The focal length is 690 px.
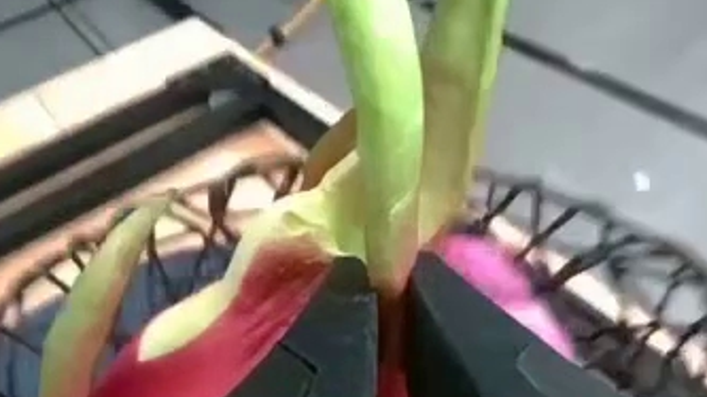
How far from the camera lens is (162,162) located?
1.558 feet

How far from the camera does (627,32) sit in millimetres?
2127

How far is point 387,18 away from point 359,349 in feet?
0.16

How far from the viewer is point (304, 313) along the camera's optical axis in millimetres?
84

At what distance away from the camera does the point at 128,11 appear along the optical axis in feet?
8.14

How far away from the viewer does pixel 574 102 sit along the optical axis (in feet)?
6.22

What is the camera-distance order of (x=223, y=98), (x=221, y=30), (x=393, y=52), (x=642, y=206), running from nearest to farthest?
1. (x=393, y=52)
2. (x=223, y=98)
3. (x=642, y=206)
4. (x=221, y=30)

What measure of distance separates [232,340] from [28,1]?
290.3cm

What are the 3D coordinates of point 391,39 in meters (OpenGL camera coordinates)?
(0.005, 0.023, -0.097)

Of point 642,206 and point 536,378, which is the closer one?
point 536,378

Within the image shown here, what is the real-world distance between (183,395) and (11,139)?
464mm

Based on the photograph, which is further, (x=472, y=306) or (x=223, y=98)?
(x=223, y=98)

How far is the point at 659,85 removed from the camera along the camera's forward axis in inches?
75.74

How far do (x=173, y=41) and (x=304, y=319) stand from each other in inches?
22.13

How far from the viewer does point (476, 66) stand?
112mm

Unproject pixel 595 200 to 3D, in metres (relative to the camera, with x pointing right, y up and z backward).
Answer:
(0.558, -0.002, -1.620)

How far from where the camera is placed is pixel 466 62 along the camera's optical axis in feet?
0.37

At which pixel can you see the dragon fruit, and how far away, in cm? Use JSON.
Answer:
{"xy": [251, 328], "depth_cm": 11.8}
